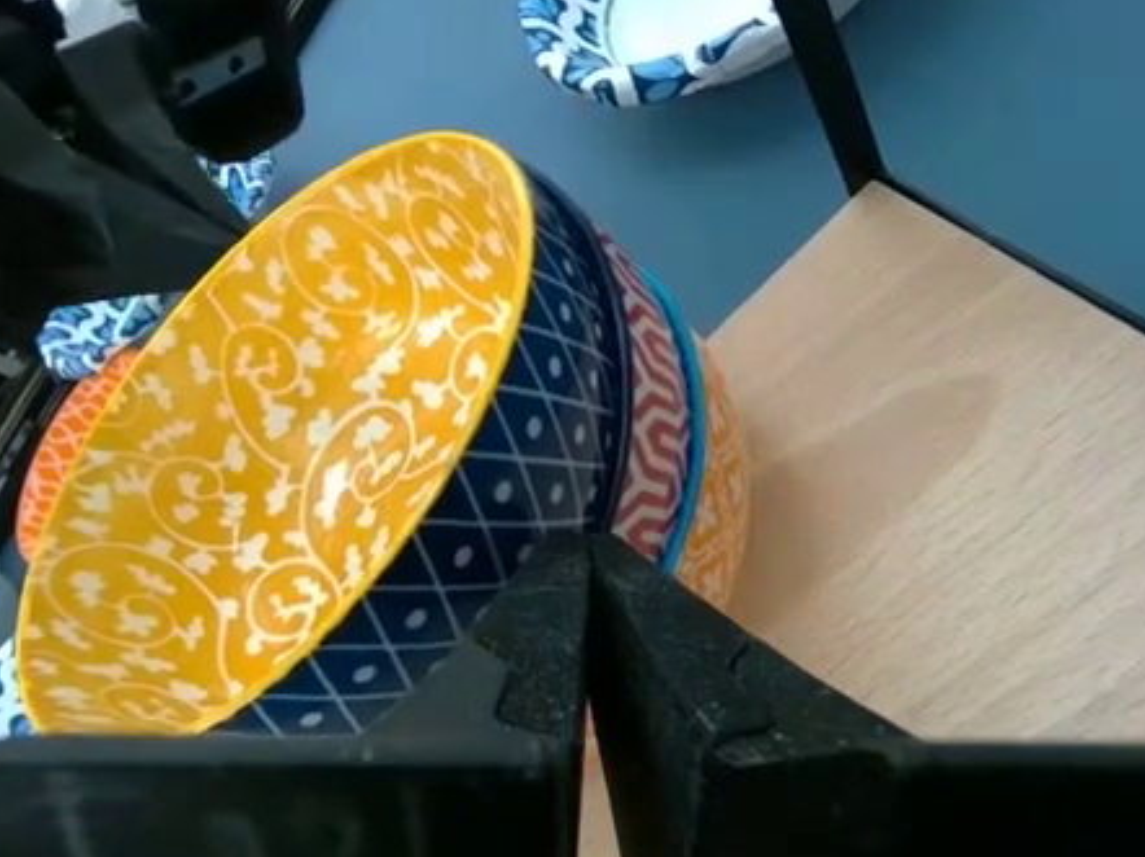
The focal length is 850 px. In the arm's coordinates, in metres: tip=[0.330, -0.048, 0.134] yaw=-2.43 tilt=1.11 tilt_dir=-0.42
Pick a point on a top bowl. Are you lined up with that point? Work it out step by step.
Top bowl: pixel (498, 537)
Where the gripper would land if it went straight down: (920, 744)
Error right in the picture ≈ -0.007 m
Error up in the picture ≈ 0.002 m
Picture right, in the arm's axes = (cos(yaw), sin(yaw)) = (cos(-2.43), sin(-2.43)) = (-0.757, -0.653)
Picture up, in the arm's axes = (-sin(yaw), cos(yaw)) = (0.653, -0.757)
Move = error right × picture right + error up × picture up = -0.007 × (-0.757, -0.653) + 0.002 × (0.653, -0.757) = (0.007, 0.003) m
Target = tip + move = (0.330, -0.048) + (0.007, 0.003) = (0.337, -0.045) m
Distance to move = √(0.007² + 0.003²) = 0.008 m
Lined up (within 0.02 m)? 0.008 < 0.02, so yes
